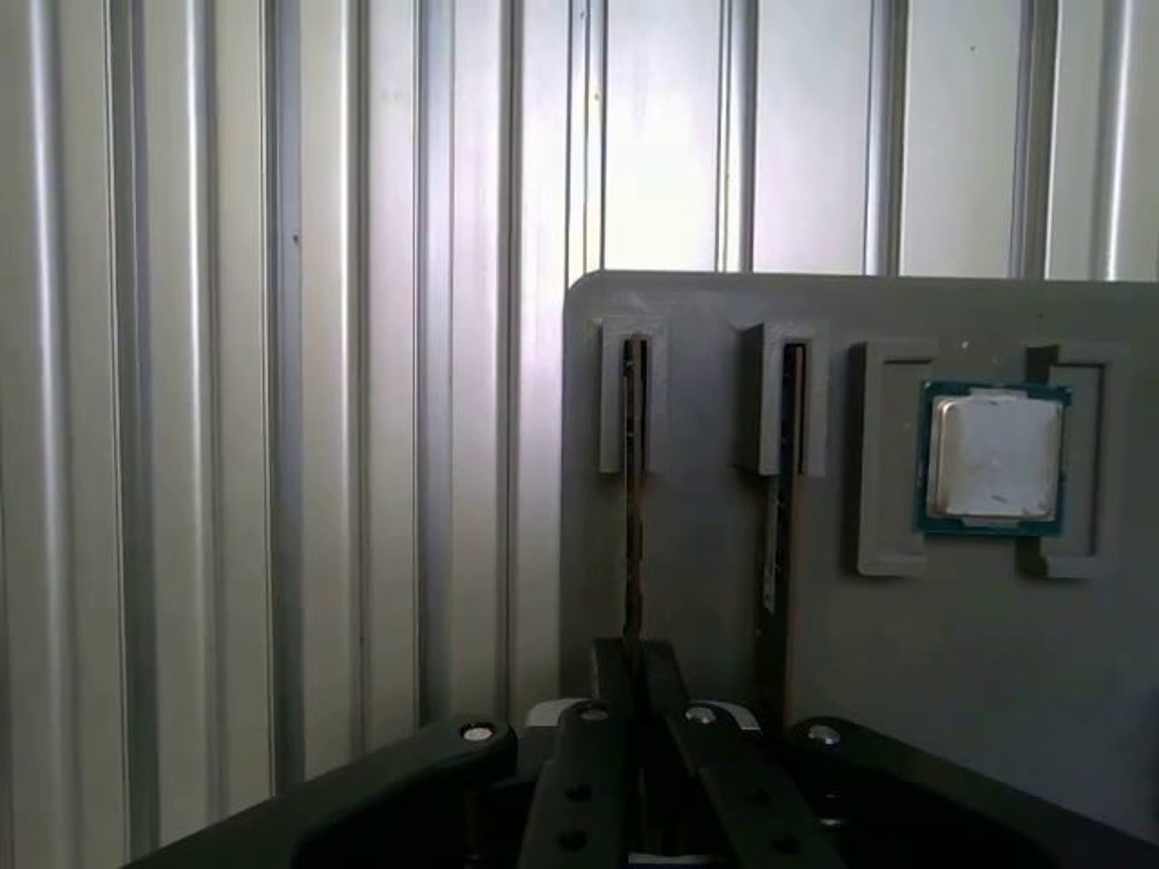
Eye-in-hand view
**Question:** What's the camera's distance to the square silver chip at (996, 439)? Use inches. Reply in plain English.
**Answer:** That's 6.8 in.

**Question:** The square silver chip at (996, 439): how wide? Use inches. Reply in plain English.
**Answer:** Something like 1.3 in.

